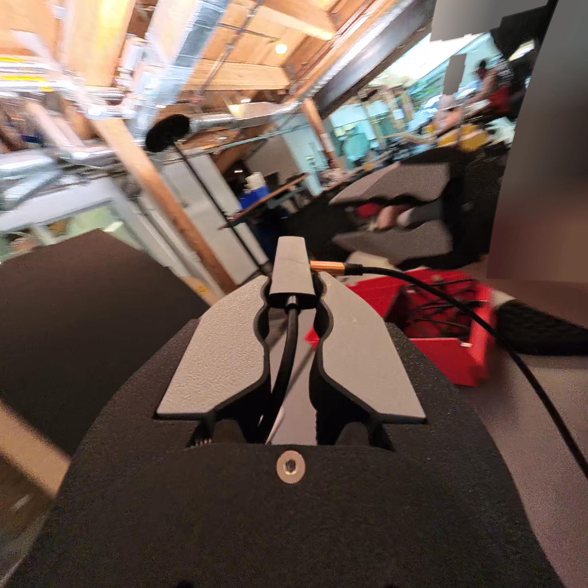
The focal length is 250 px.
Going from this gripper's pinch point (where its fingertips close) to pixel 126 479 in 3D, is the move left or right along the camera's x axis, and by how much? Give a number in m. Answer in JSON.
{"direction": "left", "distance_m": 0.033}

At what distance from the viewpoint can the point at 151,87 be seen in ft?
7.996

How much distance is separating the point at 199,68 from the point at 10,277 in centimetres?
475.2

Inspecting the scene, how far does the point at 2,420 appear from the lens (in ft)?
0.968

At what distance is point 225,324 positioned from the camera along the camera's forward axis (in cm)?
9.1

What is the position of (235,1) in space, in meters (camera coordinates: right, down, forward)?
(-0.634, -3.191, 2.693)

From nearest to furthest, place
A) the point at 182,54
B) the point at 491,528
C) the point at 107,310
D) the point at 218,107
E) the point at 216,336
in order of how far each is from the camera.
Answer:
1. the point at 491,528
2. the point at 216,336
3. the point at 107,310
4. the point at 182,54
5. the point at 218,107

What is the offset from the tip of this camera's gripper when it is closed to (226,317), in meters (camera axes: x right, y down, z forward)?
(-0.025, 0.018, -0.049)

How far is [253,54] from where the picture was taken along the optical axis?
173.59 inches

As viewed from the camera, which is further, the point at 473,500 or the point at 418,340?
the point at 418,340

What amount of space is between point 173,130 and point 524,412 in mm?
2311

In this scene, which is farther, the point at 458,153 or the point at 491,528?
the point at 458,153

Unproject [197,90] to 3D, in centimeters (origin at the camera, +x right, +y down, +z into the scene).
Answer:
(-141.7, -299.8, 362.9)

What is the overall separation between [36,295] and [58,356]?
12.4 centimetres

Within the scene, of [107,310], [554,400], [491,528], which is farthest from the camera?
[107,310]

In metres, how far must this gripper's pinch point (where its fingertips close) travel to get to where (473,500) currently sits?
0.113

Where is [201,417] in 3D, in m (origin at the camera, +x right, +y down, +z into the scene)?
(-0.023, 0.031, 0.062)

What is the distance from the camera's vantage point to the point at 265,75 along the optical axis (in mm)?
4890

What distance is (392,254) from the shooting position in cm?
19.1

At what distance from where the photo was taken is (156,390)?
0.068 m

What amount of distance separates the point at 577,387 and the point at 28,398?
0.677 meters

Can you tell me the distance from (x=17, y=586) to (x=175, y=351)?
5.0 cm

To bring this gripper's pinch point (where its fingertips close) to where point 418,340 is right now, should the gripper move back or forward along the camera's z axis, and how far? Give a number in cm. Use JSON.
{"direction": "forward", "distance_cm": 20.3}

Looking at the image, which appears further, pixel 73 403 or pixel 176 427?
pixel 73 403

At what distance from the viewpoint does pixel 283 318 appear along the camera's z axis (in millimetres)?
2796

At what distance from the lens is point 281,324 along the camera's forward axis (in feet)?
8.578

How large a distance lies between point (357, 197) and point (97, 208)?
4.691 meters
